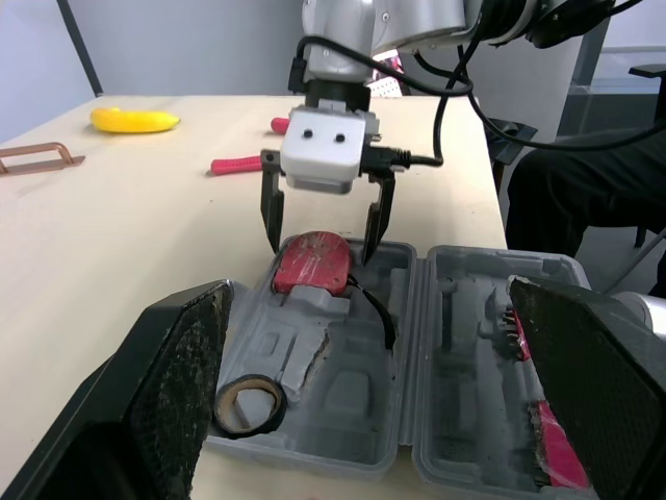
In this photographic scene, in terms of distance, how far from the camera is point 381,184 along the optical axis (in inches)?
12.46

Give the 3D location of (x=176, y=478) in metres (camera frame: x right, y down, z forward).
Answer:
(-0.026, 0.037, 0.066)

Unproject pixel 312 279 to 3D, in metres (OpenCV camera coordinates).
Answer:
(-0.019, 0.023, 0.325)

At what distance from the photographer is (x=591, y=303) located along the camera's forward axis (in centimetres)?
7.3

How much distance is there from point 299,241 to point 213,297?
27.4 cm

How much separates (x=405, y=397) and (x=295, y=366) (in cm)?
7.4

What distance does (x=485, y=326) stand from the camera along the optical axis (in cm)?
28.3

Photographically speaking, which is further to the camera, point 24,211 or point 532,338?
point 24,211

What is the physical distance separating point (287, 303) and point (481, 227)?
0.206 meters

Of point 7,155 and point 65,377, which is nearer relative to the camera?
point 65,377

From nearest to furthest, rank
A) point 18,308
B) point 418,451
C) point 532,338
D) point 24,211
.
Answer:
point 532,338 < point 418,451 < point 18,308 < point 24,211

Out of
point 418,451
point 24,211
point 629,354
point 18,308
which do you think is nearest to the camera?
point 629,354

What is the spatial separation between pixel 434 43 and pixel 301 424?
262mm

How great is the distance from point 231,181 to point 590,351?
0.479m

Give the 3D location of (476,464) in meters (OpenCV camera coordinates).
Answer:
(0.073, 0.111, 0.211)

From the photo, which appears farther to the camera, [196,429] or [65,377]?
[65,377]

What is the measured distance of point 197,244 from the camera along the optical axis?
402mm

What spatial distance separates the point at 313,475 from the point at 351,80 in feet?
0.787

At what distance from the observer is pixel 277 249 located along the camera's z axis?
0.359 m

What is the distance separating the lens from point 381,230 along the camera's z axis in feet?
1.095

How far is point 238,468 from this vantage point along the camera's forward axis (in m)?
0.223

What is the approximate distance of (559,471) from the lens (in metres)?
0.194

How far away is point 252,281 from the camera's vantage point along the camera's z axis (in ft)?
1.137
